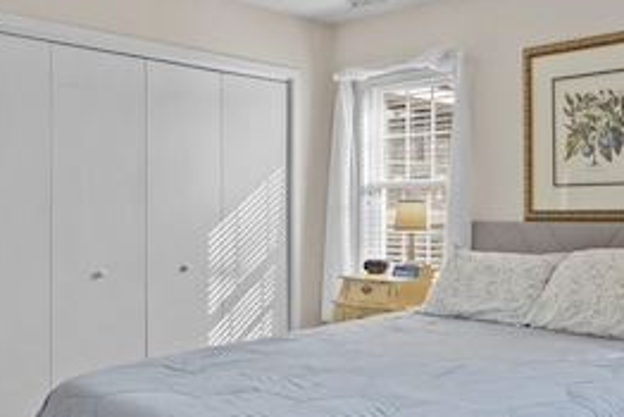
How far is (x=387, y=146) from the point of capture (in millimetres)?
4741

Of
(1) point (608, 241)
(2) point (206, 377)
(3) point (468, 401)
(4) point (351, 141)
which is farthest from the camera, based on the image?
(4) point (351, 141)

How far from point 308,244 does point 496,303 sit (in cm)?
187

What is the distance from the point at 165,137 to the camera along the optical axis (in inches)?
169

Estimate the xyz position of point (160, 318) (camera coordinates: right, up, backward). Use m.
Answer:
(-0.79, -0.60, -4.28)

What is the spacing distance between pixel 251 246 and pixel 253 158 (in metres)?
0.55

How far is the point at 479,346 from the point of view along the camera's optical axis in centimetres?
271

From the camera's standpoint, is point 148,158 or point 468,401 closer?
point 468,401

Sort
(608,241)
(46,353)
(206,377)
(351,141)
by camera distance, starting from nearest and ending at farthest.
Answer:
(206,377)
(608,241)
(46,353)
(351,141)

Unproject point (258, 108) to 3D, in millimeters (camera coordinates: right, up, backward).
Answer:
(-302, 632, -4699)

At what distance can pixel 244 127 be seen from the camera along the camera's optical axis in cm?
462

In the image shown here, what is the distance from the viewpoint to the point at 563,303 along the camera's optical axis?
9.75ft

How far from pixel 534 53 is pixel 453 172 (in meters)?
0.82

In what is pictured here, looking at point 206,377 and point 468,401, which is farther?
point 206,377

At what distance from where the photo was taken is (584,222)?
136 inches

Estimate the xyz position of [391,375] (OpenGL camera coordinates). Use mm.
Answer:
(266, -539, -2328)

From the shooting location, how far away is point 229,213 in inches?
180

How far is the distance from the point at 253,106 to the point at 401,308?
63.2 inches

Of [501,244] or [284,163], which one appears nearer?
[501,244]

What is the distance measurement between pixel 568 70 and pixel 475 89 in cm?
63

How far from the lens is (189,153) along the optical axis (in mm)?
4387

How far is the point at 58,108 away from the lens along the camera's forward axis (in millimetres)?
3938

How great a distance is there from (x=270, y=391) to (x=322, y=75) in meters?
3.15
